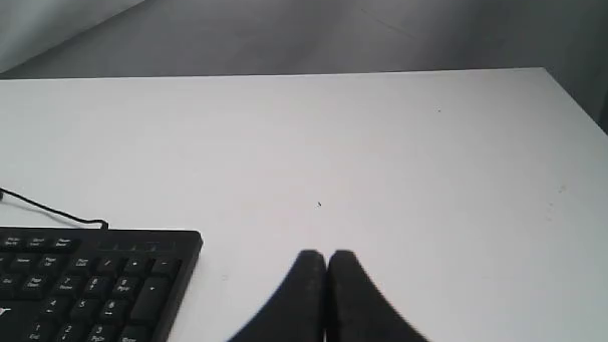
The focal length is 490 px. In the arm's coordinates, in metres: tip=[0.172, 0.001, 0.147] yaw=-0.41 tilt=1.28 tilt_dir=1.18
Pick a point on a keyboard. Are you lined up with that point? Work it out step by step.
Keyboard: pixel (89, 304)
Spot straight below the gripper: below the image
Error right in the image ≈ -0.152 m
Error up in the image ≈ 0.128 m
Image right, in the arm's axes = (cos(yaw), sin(yaw)) = (cos(-0.41), sin(-0.41)) = (0.917, -0.399)
Image up, in the arm's axes = (-sin(yaw), cos(yaw)) = (0.399, 0.917)
Move = error right * image right + error up * image up = -0.152 * (0.917, -0.399) + 0.128 * (0.399, 0.917) = (-0.088, 0.178) m
Target = tip + move = (0.172, 0.001) + (-0.088, 0.178) = (0.084, 0.179) m
Length of the move = sqrt((-0.088)^2 + 0.178^2) = 0.199 m
Lined up (within 0.02 m)? 0.199 >= 0.02, so no
